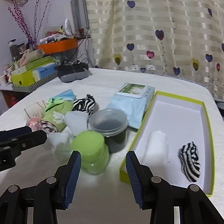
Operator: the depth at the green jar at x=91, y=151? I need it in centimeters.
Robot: 18.1 centimeters
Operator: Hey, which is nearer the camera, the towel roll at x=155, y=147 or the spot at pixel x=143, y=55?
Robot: The towel roll at x=155, y=147
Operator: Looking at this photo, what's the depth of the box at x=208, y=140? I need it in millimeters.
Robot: 220 millimeters
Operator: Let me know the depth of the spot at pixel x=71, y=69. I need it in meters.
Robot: 0.580 meters
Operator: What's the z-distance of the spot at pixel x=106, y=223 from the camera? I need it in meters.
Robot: 0.136 meters
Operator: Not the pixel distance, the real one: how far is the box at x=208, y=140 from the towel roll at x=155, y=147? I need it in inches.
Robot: 5.0 inches
